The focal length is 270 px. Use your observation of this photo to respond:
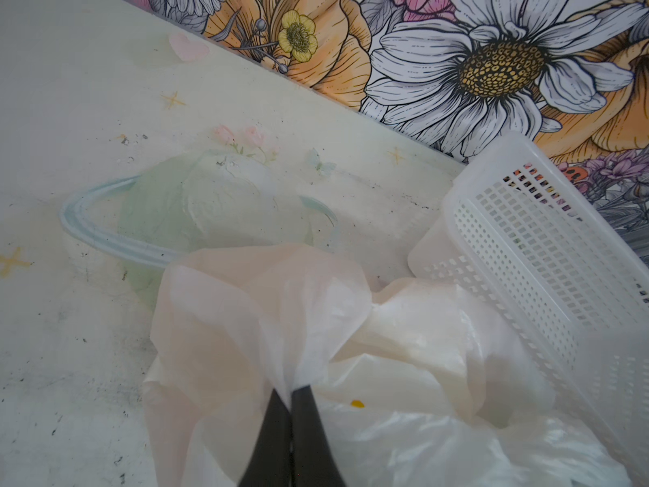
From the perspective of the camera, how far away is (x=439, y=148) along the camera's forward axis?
1.781 feet

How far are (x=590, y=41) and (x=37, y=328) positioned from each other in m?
0.655

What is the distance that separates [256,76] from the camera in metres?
0.380

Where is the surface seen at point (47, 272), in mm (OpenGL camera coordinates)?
(-223, -22, -196)

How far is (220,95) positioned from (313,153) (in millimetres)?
140

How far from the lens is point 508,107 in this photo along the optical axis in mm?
463

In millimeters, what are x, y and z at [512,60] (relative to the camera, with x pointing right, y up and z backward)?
(256, 236, -403)

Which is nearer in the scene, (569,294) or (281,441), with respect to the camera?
(281,441)

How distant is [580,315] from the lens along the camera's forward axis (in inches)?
18.36

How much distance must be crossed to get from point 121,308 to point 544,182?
1.784 ft

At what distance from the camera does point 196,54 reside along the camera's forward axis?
1.134 feet

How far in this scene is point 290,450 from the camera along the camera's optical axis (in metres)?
0.065

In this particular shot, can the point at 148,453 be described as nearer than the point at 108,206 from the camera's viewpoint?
Yes

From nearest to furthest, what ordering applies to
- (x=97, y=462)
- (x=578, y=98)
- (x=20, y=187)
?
1. (x=97, y=462)
2. (x=20, y=187)
3. (x=578, y=98)

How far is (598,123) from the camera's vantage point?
0.476 metres

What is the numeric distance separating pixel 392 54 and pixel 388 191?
0.606 feet

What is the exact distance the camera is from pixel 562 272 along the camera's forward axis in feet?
1.481

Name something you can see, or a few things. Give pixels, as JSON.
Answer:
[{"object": "plastic bag", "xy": [250, 321]}]
